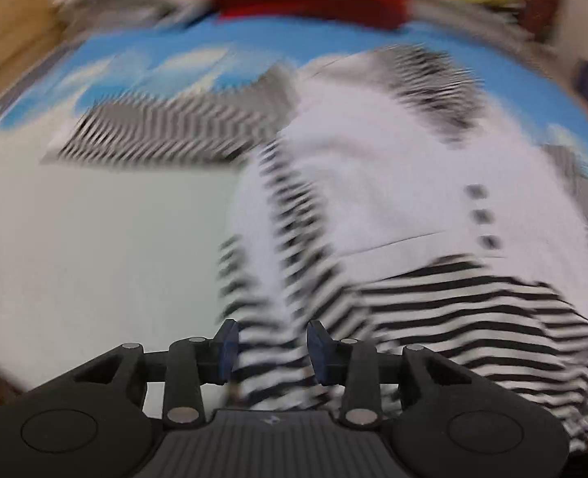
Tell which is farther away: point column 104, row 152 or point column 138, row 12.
Comparing how far point column 104, row 152 and point column 138, row 12 are from the camera, the farther is point column 138, row 12.
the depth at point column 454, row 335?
By my estimate, point column 454, row 335 is 0.192 m from the camera.
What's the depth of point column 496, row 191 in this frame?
Relative to the camera, point column 496, row 191 sits at a depth of 0.297 m.
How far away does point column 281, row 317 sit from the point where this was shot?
Measured from the camera, point column 281, row 317 is 0.204 m away.
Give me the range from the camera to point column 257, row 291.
By my estimate, point column 257, row 291 is 0.217 m from the camera.
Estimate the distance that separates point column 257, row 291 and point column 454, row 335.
The distance separating point column 257, row 291 and point column 454, row 335 is roughly 0.150 m.
